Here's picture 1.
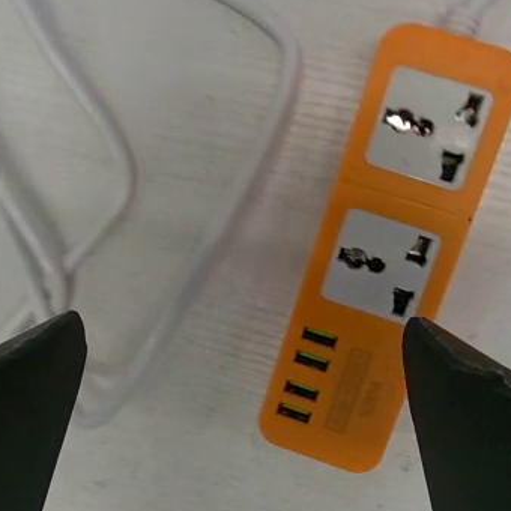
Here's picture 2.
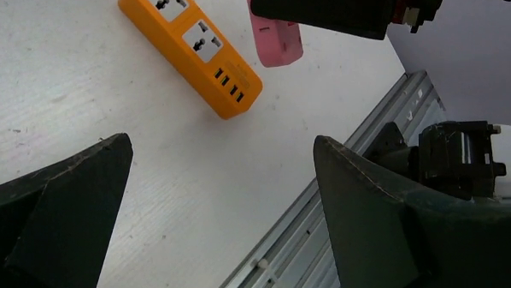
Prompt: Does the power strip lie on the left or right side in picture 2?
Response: left

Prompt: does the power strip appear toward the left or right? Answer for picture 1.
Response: right

